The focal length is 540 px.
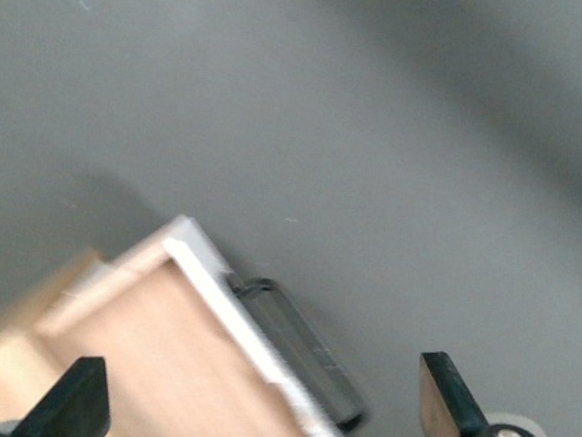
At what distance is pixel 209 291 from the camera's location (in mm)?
413

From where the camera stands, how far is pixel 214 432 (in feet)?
1.677

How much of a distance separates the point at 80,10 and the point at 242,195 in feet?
0.822

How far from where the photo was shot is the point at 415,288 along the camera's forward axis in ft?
2.054

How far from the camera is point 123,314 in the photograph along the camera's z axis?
47.8cm

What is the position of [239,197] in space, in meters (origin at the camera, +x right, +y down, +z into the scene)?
(-0.056, -0.024, 0.586)

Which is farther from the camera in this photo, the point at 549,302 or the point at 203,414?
the point at 549,302

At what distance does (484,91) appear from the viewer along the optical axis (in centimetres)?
58.0

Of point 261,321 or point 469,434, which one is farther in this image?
point 261,321

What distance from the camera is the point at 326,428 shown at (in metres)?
0.469

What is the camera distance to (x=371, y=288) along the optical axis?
62.2 centimetres

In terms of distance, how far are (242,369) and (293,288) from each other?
13.9 centimetres

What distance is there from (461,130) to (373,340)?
262mm

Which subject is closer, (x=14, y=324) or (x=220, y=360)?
(x=14, y=324)

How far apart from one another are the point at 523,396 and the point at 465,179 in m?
0.288

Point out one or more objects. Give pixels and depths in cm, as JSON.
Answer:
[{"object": "handle", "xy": [303, 350], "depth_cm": 47.8}]

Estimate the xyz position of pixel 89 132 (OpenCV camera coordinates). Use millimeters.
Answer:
(-211, -91, 558)

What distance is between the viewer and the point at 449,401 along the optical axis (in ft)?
0.410
